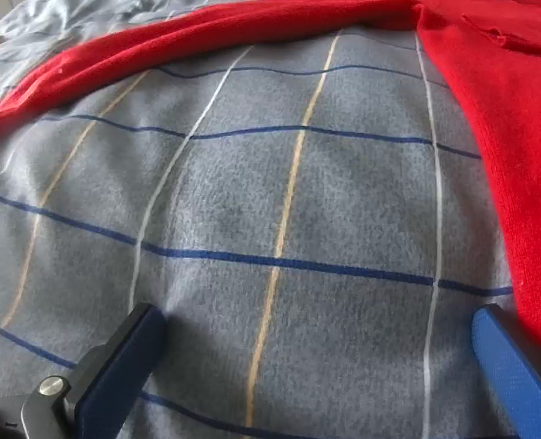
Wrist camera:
From the viewpoint of this photo, the long sleeve at (179,51) is 182 mm away.
Looking through the camera, the surface at (230,213) is about 114 mm away.
Of the surface at (457,415) and the surface at (532,69), the one farther from the camera is the surface at (532,69).
The photo places the surface at (493,328) at a depth of 78 mm.
Weighing the surface at (377,135) against the surface at (42,100) for camera distance, the nearer is the surface at (377,135).
The surface at (493,328) and the long sleeve at (179,51) sit about 194 mm from each other.
In this image, the depth of the surface at (433,56) is roughly 168 mm.
